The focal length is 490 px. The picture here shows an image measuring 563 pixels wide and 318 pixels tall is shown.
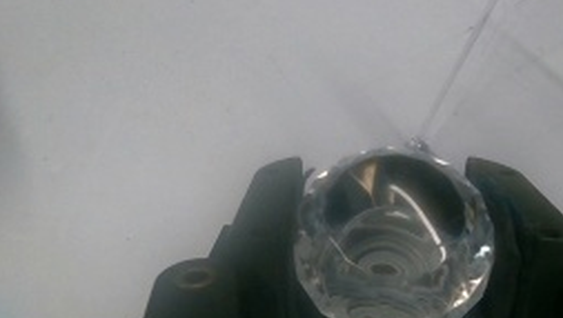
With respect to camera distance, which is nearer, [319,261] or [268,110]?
[319,261]

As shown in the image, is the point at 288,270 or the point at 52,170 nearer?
the point at 288,270

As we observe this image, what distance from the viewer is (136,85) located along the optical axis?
0.215 metres

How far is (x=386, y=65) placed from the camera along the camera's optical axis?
204mm

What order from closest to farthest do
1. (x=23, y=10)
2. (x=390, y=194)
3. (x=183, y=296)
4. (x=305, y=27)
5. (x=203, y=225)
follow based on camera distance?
(x=183, y=296), (x=390, y=194), (x=203, y=225), (x=305, y=27), (x=23, y=10)

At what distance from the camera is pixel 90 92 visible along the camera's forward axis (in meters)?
0.216

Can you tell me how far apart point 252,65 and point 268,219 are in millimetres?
140

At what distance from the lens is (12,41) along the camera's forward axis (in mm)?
241

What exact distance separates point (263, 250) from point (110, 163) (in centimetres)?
13.3

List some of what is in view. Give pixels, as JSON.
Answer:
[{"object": "clear faceted knob", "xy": [390, 243]}]

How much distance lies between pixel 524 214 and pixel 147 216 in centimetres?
13.5

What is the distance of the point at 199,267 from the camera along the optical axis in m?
0.076

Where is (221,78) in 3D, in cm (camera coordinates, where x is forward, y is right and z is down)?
(21.1, -2.4, -3.4)

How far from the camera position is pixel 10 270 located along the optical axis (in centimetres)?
17.4

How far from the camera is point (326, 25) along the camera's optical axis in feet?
0.729

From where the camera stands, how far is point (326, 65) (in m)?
0.208

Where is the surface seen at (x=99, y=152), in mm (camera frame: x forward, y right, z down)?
(198, -70, -2)

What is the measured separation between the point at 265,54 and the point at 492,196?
147mm
